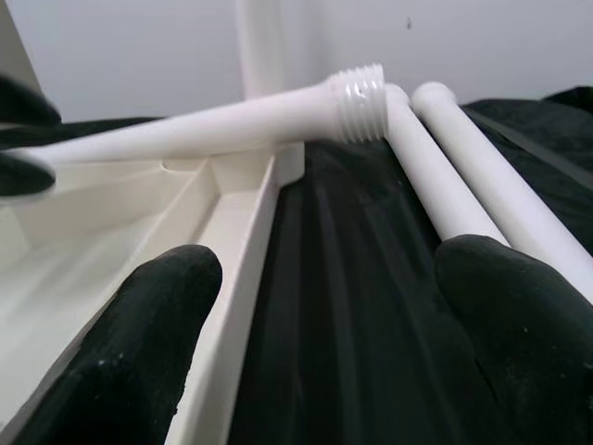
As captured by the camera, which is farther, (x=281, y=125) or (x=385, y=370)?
(x=281, y=125)

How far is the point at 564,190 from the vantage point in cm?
27.0

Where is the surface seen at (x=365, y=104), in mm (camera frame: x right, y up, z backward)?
(43, 71, -238)

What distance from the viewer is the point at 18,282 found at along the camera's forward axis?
0.24 m

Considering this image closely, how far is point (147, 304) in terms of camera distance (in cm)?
6.7

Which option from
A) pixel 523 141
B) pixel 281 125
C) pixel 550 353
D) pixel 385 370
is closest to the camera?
pixel 550 353

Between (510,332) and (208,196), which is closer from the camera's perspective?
(510,332)

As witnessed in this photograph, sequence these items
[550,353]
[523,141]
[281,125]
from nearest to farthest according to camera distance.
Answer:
[550,353] < [281,125] < [523,141]

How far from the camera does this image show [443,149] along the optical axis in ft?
1.01

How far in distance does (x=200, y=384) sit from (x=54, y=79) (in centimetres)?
57.2

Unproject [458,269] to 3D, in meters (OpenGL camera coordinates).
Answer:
(0.038, -0.012, -0.089)

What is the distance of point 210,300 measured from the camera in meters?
0.10

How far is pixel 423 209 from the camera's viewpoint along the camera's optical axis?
0.28 m

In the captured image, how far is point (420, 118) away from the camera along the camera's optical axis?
37.8 cm

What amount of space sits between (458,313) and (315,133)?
0.614 feet

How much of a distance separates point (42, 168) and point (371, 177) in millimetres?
257

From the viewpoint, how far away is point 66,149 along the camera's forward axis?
31.7cm

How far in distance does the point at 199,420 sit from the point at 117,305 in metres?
0.06

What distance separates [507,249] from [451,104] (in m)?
0.32

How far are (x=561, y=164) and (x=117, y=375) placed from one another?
37.4 cm

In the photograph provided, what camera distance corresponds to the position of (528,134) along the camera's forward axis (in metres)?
0.41

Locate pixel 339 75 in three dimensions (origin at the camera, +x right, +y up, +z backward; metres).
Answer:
(0.027, 0.091, -0.242)

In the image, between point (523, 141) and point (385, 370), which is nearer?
point (385, 370)
